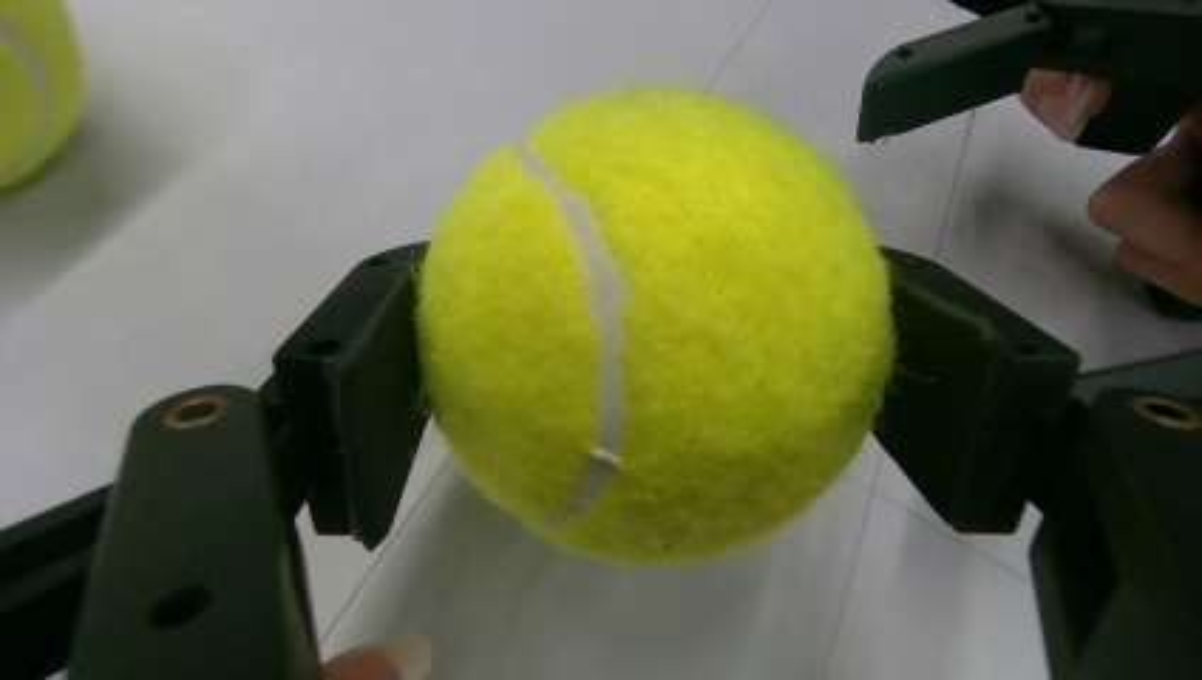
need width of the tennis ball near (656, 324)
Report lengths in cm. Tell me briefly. The breadth of the tennis ball near (656, 324) is about 6.6 centimeters.
